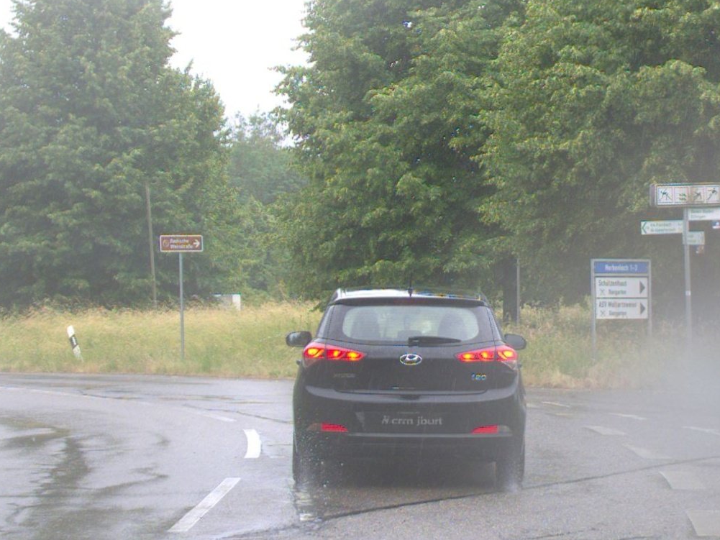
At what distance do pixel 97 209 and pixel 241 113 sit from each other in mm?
5218

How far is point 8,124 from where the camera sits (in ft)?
225

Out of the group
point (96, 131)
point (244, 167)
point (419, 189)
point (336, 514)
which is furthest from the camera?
point (244, 167)

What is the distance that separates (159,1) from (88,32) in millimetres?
2247

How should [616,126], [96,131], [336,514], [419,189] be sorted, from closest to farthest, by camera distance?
[336,514] < [616,126] < [419,189] < [96,131]

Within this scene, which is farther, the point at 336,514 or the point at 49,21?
the point at 49,21

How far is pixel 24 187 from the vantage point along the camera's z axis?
222 feet

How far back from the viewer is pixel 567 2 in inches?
1709

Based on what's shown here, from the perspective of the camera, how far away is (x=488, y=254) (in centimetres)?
4782

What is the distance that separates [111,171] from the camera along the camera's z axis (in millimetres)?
66000

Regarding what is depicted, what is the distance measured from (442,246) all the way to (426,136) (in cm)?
221

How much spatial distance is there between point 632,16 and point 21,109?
29118mm

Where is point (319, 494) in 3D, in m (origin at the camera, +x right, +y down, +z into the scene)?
(-0.29, 1.57, 17.32)

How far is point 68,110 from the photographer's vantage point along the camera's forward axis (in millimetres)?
66568

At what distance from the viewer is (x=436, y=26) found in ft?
168

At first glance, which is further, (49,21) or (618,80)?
(49,21)

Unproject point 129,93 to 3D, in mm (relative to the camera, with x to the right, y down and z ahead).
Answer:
(-6209, -4704, 66608)

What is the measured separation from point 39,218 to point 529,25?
22612 mm

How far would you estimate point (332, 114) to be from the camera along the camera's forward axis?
50.5 metres

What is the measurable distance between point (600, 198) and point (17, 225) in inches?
1064

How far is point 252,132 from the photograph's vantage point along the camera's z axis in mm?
69130

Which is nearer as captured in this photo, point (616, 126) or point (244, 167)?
point (616, 126)

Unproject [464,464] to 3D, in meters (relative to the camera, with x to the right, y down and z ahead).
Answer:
(0.73, 1.36, 17.30)
